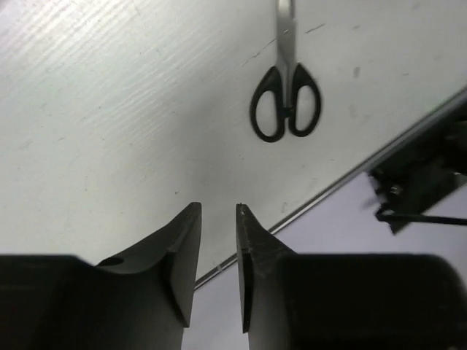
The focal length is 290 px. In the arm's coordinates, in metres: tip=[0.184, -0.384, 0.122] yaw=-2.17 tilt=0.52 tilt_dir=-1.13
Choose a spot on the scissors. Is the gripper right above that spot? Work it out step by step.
Scissors: pixel (287, 76)
Where the gripper would land: (188, 145)
Gap right in the image ~ 0.083 m
Gap up in the image ~ 0.053 m
Image right, in the arm's axes = (cos(yaw), sin(yaw)) = (cos(-2.17), sin(-2.17)) = (-0.564, -0.826)
Image up, in the arm's axes = (-sin(yaw), cos(yaw)) = (0.826, -0.564)
Move = gap right * image right + gap up * image up = 0.083 * (-0.564, -0.826) + 0.053 * (0.826, -0.564) = (-0.003, -0.098) m
Goal = tip + move = (0.184, -0.384) + (-0.003, -0.098) = (0.181, -0.482) m
Length of the move = sqrt((-0.003)**2 + (-0.098)**2) = 0.098 m
Lined up (within 0.02 m)? 0.098 >= 0.02, so no
